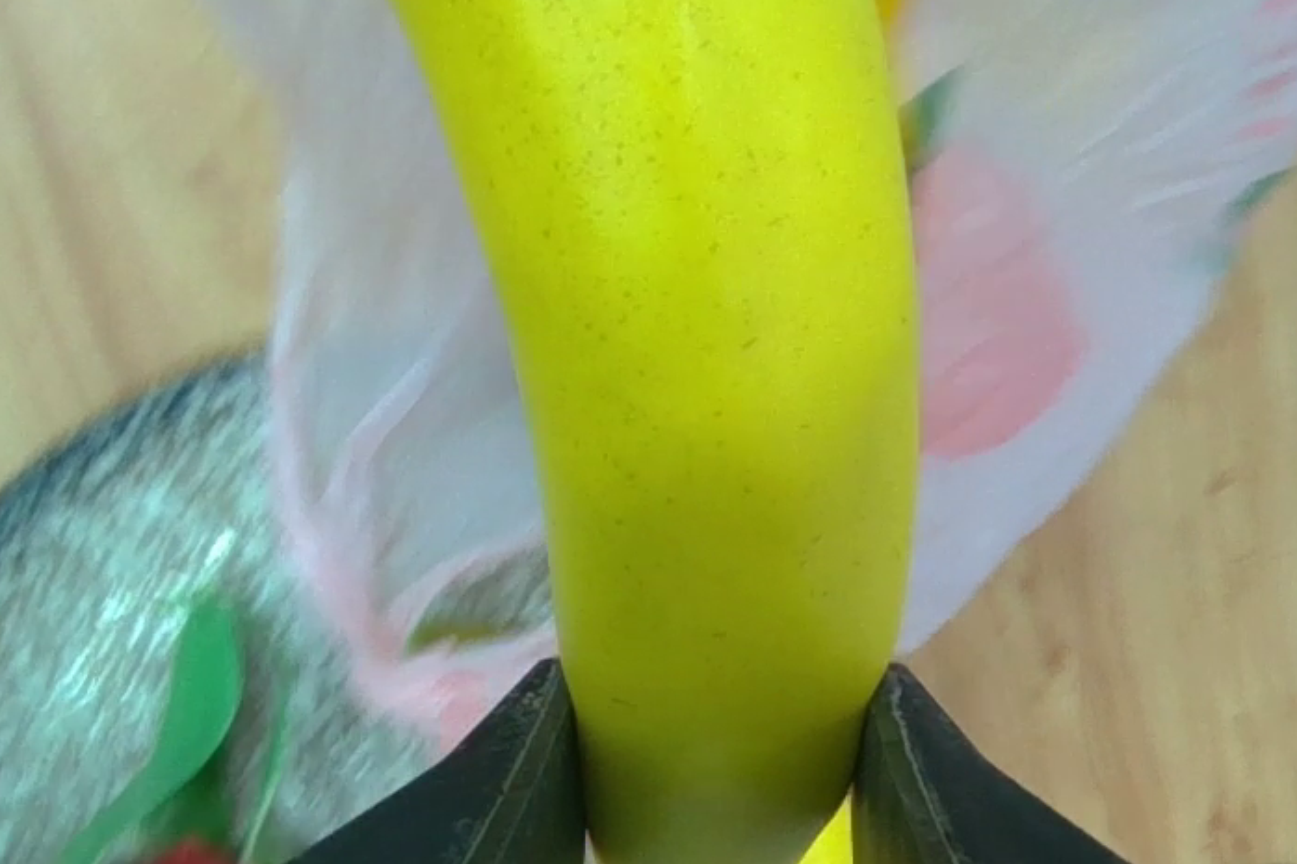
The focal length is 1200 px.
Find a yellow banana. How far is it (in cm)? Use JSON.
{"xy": [640, 23], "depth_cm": 8.3}
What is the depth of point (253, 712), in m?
0.327
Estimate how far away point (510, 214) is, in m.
0.093
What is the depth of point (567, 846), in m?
0.128
